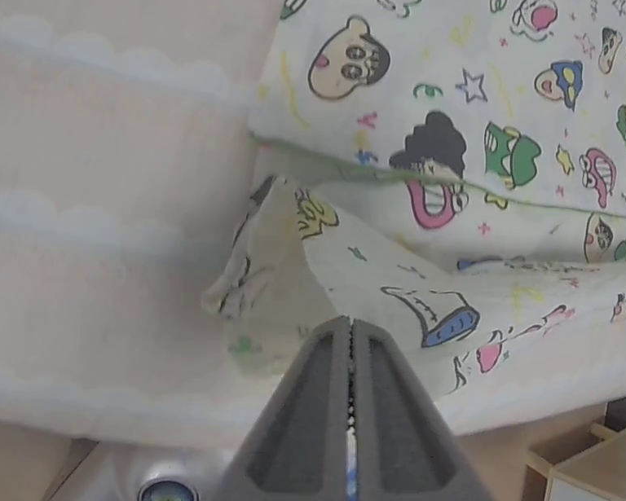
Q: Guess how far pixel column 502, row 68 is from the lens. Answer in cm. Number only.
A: 25.1
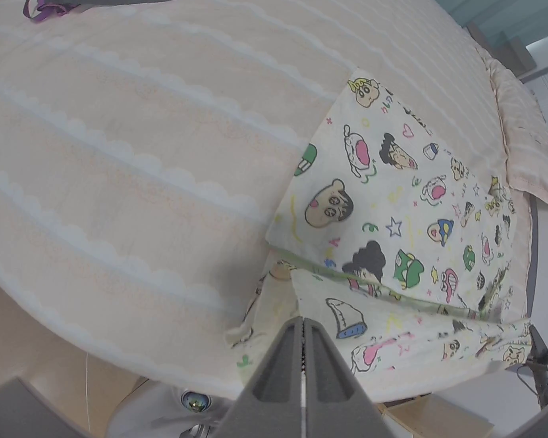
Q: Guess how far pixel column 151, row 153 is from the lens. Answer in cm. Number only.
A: 15.4
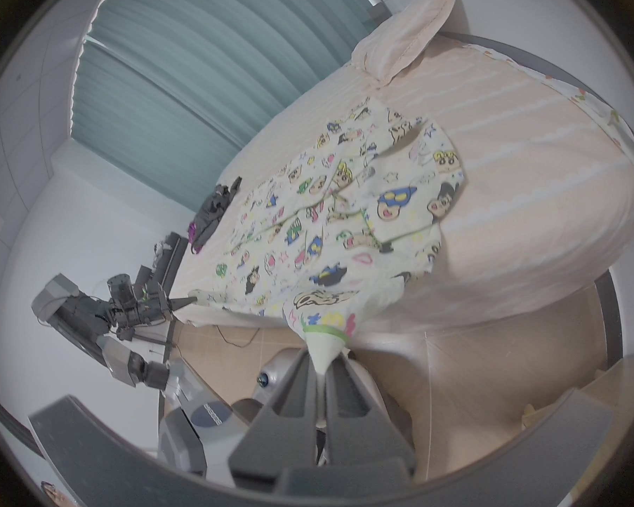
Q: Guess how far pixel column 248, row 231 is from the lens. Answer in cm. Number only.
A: 49.6
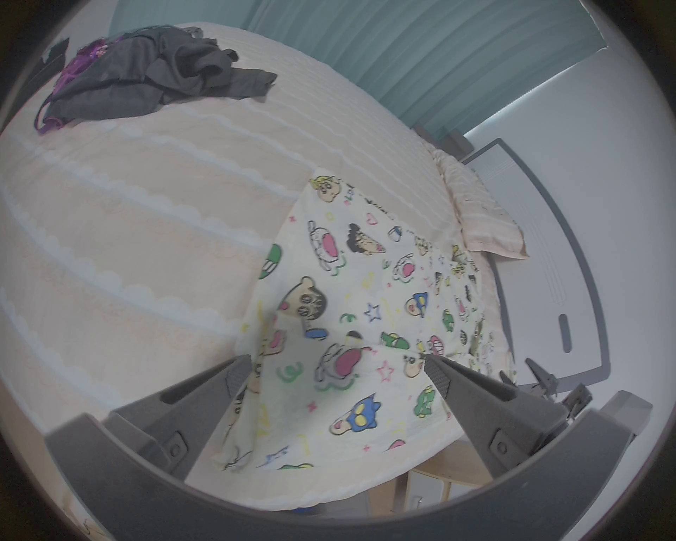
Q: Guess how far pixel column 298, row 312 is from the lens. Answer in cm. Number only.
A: 15.3
